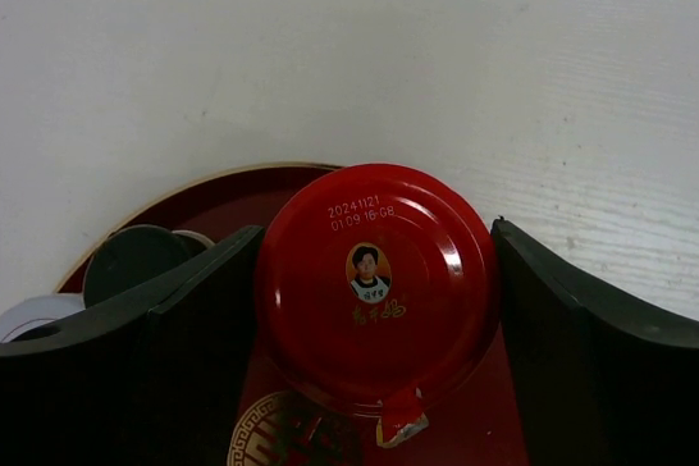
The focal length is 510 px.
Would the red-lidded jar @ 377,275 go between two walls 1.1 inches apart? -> No
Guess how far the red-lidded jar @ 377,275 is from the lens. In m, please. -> About 0.124 meters from the camera.
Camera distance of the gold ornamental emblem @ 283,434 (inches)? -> That's 10.1 inches.
